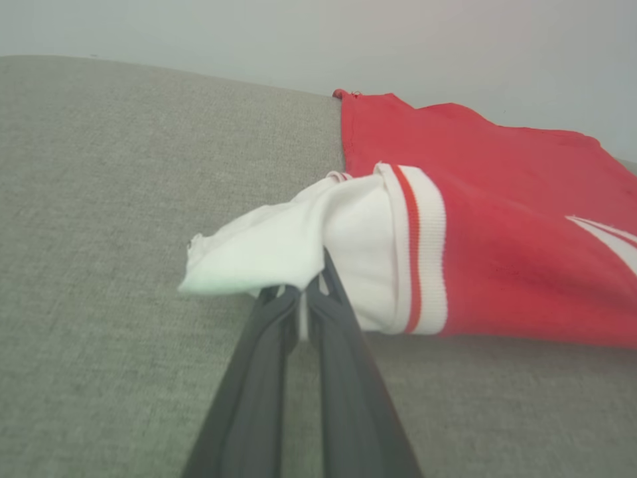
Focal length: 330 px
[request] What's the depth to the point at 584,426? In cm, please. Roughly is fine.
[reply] I'd say 14 centimetres.
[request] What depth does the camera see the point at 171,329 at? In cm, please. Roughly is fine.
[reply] Looks like 14 centimetres.
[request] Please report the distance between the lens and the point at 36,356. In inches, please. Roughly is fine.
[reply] I'd estimate 5 inches.
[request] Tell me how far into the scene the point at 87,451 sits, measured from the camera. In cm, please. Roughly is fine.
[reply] Around 11 centimetres.
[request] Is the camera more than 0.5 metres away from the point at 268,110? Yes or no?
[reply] No.
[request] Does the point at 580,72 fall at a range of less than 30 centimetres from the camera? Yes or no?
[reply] No.
